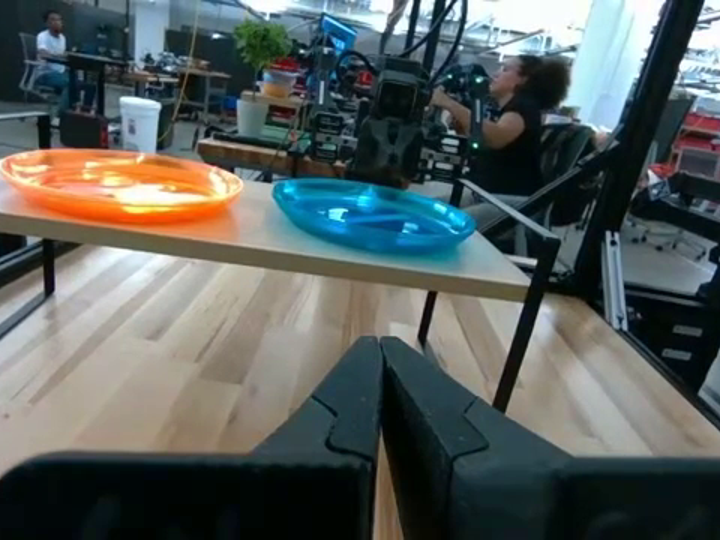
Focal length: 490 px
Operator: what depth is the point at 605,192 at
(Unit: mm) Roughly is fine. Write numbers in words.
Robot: Seven hundred twenty-eight millimetres.
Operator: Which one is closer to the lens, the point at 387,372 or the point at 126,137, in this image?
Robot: The point at 387,372.
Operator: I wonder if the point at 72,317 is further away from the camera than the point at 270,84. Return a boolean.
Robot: False
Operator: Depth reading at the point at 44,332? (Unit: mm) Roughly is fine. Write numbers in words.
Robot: Four hundred thirty-nine millimetres.
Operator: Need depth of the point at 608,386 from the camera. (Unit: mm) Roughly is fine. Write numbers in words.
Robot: Five hundred thirty-six millimetres.
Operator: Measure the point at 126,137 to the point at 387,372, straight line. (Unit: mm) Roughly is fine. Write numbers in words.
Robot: Five thousand seven hundred ninety-one millimetres.
